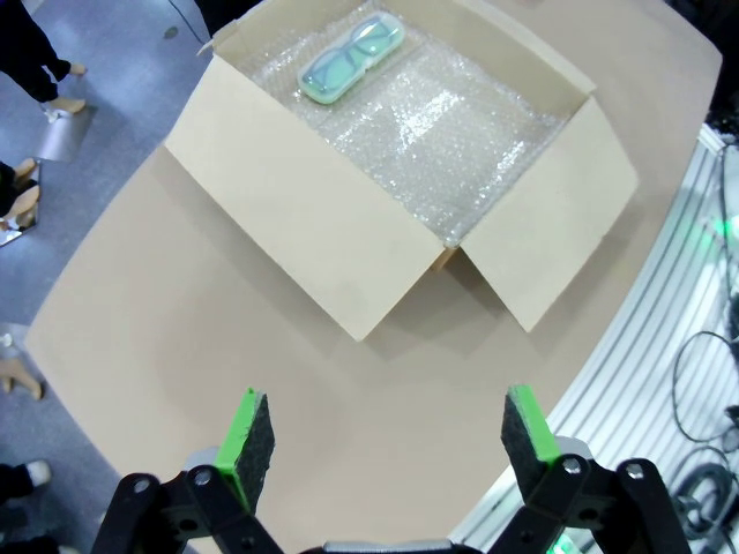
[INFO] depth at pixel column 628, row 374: 56.7 centimetres
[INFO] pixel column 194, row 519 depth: 9.1 centimetres
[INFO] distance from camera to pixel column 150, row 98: 155.8 centimetres
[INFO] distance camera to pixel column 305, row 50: 50.9 centimetres
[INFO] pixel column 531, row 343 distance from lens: 44.8 centimetres
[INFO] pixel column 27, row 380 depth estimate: 130.5 centimetres
